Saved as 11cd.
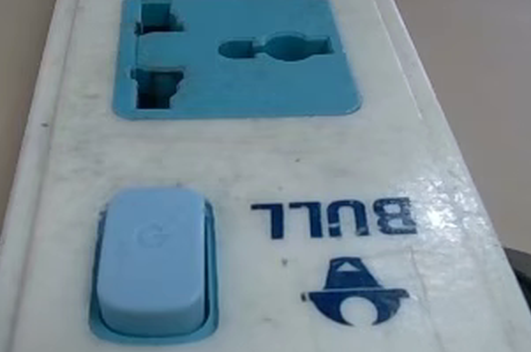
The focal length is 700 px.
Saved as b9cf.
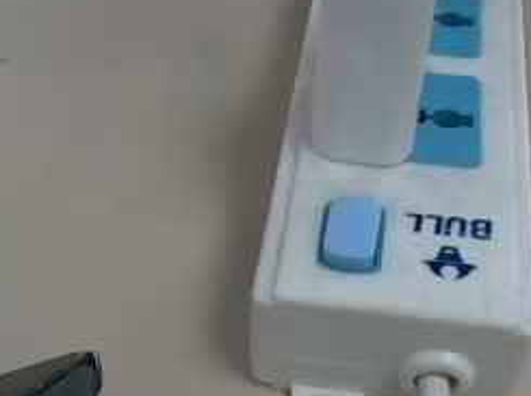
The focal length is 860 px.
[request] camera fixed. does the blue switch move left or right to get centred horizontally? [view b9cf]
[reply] left
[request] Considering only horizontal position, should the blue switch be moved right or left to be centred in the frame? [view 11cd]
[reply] right
